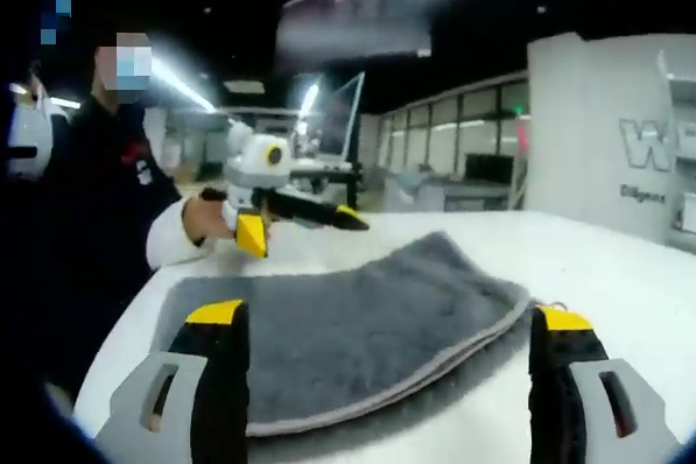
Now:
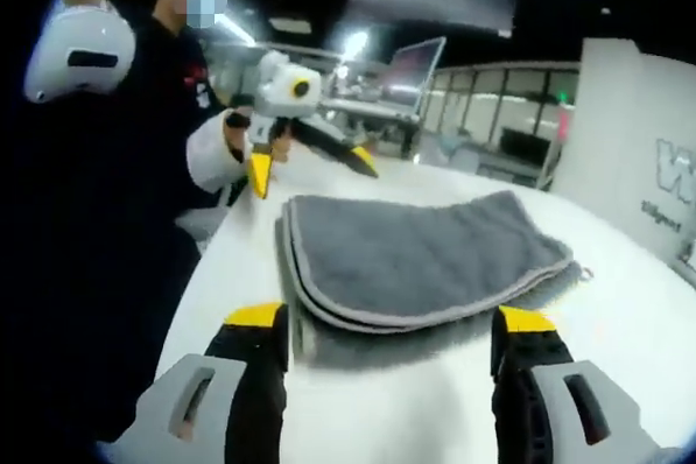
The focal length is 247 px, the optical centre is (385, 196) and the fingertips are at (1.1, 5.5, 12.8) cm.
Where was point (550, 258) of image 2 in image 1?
[493, 313]
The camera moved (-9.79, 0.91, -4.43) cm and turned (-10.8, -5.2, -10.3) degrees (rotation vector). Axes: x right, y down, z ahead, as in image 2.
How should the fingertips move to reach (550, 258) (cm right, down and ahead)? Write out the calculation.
Same point in image 1: (493, 313)
Lens distortion: too large to triangulate
Estimated depth ≈ 22.8 cm
Right of the camera ≈ 18.7 cm
Down from the camera ≈ 7.0 cm
Offset = (right, down, depth) - fingertips = (18.7, 7.0, 22.8) - (1.1, 5.5, 12.8) = (17.6, 1.5, 10.0) cm
Is that point where the fingertips would close? no
